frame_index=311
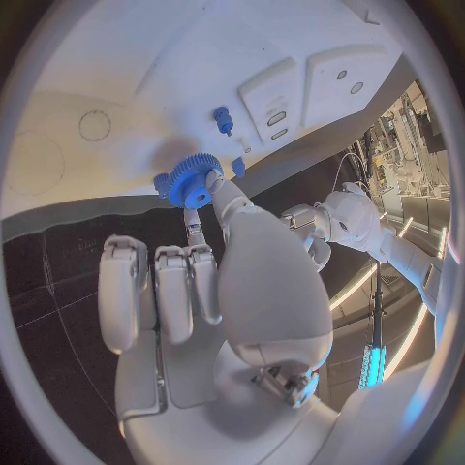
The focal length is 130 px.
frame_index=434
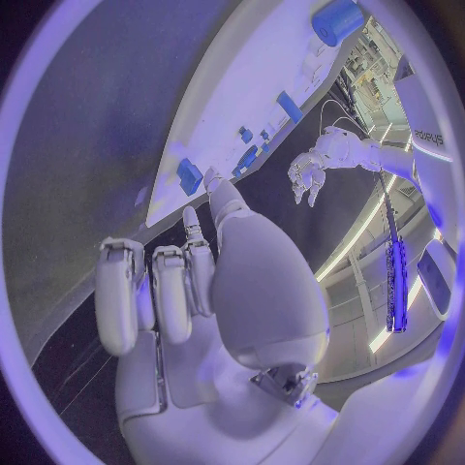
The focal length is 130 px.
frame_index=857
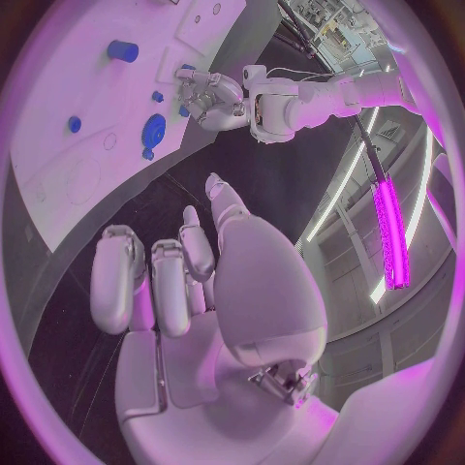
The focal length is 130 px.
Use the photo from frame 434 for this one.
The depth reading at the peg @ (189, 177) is 11 centimetres.
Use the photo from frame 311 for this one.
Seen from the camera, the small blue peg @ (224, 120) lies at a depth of 10 centimetres.
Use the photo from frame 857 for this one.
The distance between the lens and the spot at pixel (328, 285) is 212 centimetres.
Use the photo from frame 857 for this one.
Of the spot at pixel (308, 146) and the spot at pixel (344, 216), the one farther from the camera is the spot at pixel (344, 216).
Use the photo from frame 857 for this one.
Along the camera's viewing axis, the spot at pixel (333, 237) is 227 centimetres out.
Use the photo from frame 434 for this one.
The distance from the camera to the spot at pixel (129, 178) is 8 centimetres.
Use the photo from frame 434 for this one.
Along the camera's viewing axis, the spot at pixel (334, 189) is 94 centimetres out.
